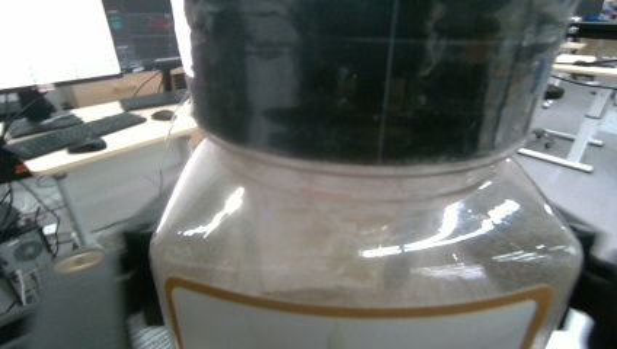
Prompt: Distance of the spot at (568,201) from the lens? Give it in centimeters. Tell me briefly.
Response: Approximately 199 cm.

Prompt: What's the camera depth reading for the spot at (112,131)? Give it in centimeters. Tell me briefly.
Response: 116 cm, roughly.

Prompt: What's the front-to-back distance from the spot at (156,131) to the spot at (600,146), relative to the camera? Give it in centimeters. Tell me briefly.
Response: 159 cm.

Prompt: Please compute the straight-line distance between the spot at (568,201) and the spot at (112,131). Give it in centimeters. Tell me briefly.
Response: Approximately 253 cm.

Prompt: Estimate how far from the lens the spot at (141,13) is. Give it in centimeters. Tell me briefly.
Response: Looks like 133 cm.

